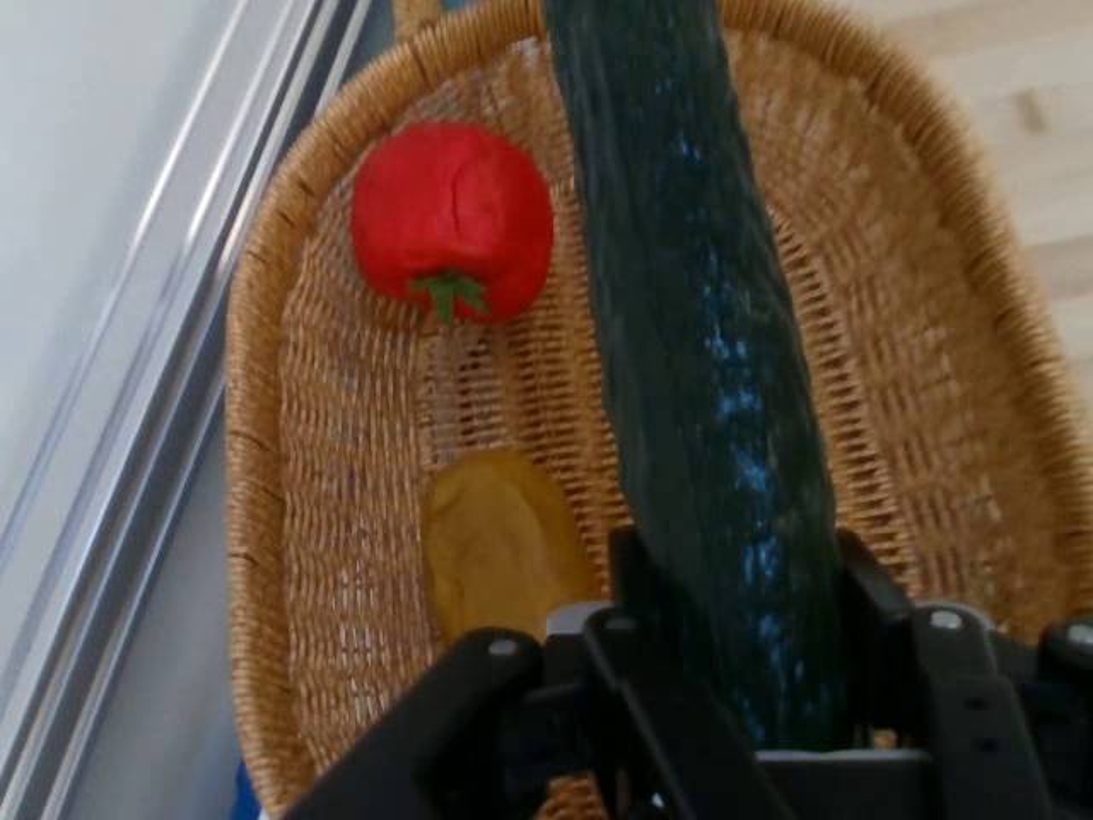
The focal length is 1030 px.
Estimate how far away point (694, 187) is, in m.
0.162
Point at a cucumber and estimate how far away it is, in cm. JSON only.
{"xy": [701, 359], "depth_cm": 15.5}
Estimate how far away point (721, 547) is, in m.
0.148
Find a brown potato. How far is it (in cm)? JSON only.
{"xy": [496, 547], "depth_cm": 31.9}
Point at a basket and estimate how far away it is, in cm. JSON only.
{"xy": [274, 443], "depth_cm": 35.9}
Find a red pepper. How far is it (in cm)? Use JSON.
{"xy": [450, 219], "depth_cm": 36.2}
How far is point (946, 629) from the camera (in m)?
0.131
